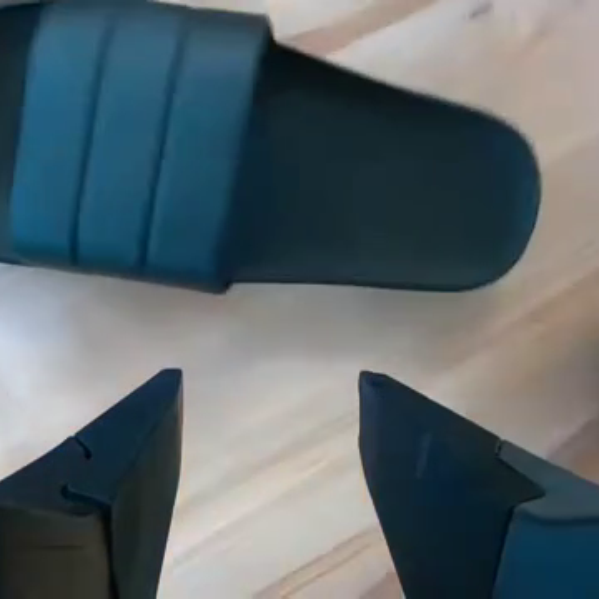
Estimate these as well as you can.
Prompt: Is more or less of the black slide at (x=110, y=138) found on the photo's right half than on its left half?
Response: less

Prompt: If someone said the camera shows the black slide on the gripper's left, would you disagree or agree?
Response: agree

